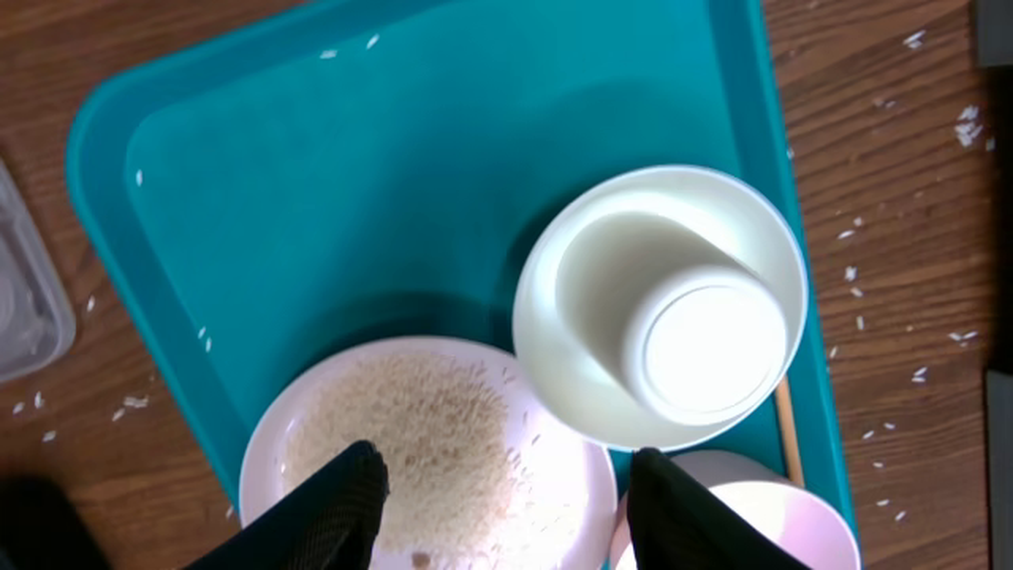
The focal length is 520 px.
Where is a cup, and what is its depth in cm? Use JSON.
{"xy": [673, 315], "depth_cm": 16.4}
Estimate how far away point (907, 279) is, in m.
0.257
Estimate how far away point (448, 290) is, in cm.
24.8
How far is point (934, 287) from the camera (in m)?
0.258
